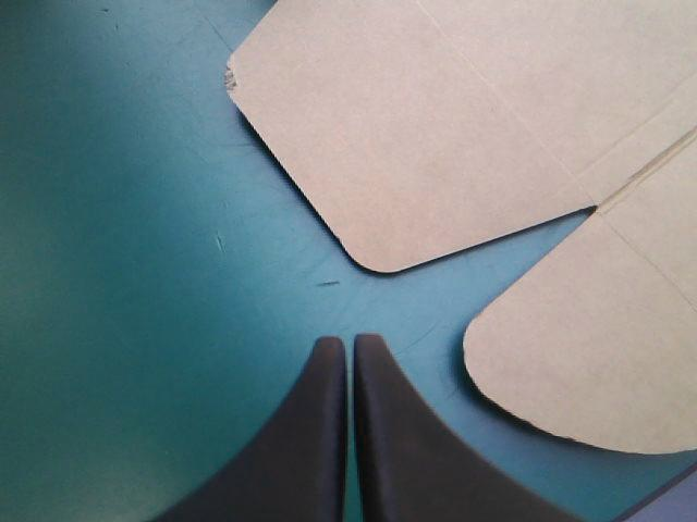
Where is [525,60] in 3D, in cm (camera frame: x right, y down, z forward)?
(8.6, -8.3, 25.7)

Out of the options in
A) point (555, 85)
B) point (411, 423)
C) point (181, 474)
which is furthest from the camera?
point (555, 85)

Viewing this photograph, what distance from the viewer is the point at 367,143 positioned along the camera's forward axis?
0.245 meters

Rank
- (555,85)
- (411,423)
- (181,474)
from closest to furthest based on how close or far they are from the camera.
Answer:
(411,423) → (181,474) → (555,85)

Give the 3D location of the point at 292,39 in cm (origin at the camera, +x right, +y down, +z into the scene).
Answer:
(-2.5, -9.5, 26.2)

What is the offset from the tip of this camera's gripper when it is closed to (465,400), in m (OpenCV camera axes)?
(0.045, 0.033, 0.089)

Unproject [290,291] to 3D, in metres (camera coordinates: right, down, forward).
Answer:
(-0.023, 0.024, 0.224)

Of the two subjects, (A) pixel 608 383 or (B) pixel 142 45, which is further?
(B) pixel 142 45

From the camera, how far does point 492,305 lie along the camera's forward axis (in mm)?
220

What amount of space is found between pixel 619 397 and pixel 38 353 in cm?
22.8

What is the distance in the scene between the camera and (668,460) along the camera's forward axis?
0.202m

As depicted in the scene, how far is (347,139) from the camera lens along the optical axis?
0.245 meters

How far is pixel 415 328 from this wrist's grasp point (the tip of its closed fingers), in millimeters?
102

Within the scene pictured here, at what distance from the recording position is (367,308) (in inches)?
8.72

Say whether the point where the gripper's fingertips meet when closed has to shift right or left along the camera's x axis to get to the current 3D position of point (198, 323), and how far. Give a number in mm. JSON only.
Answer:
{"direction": "left", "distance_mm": 61}

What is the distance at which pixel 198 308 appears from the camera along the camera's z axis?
222 mm

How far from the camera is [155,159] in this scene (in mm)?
244

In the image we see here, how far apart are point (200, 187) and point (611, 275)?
0.178 meters

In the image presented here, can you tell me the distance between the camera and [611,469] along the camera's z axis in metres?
0.201

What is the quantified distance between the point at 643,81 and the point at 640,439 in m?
0.159

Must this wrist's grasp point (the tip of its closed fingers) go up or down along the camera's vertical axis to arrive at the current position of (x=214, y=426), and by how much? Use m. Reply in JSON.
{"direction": "down", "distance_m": 0.043}

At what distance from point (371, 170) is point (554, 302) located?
9.5 centimetres

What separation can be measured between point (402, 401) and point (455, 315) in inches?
5.41

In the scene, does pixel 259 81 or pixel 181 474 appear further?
pixel 259 81

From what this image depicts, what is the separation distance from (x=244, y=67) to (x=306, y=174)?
0.208 feet

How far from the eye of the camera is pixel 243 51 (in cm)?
26.0
